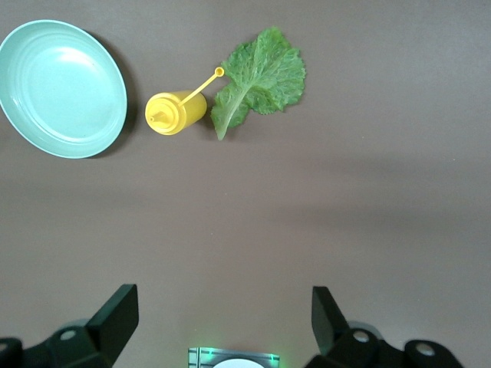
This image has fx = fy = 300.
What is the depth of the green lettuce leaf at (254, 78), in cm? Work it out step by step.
Physical size: about 13.7 cm
Opposite edges: (215, 98), (299, 57)
Size in pixels = sqrt((299 - 215)^2 + (98 - 57)^2) = 93 px
Depth = focal length * physical size / size in pixels = 300 * 13.7 / 93 = 44.2 cm
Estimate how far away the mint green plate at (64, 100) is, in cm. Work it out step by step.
Physical size: about 19.7 cm
Opposite edges: (63, 22), (63, 156)
Size in pixels = 156 - 22 = 134 px
Depth = focal length * physical size / size in pixels = 300 * 19.7 / 134 = 44.1 cm
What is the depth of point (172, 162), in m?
0.501
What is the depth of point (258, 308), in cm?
59.8
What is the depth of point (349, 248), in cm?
54.4
